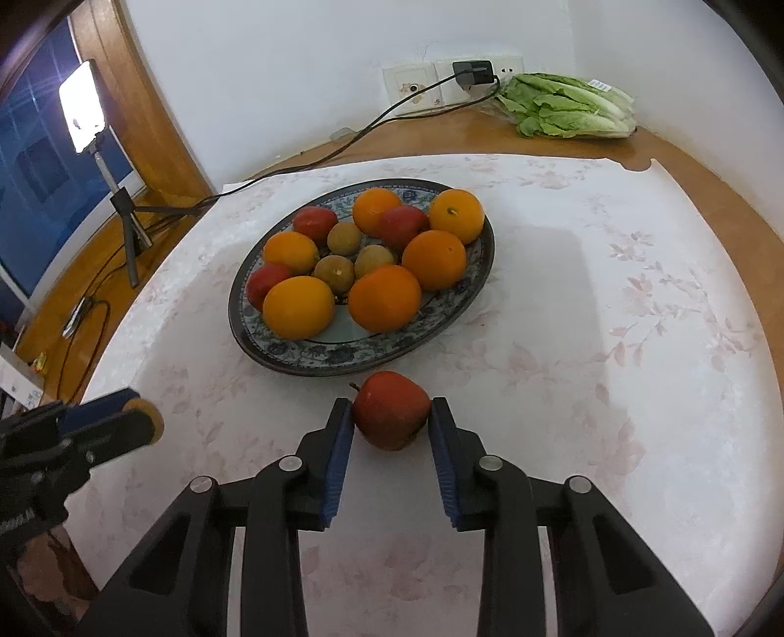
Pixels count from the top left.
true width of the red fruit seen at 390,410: 2.8 cm
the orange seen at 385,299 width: 3.5 cm
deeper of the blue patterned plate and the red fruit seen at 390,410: the blue patterned plate
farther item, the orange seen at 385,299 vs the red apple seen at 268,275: the red apple
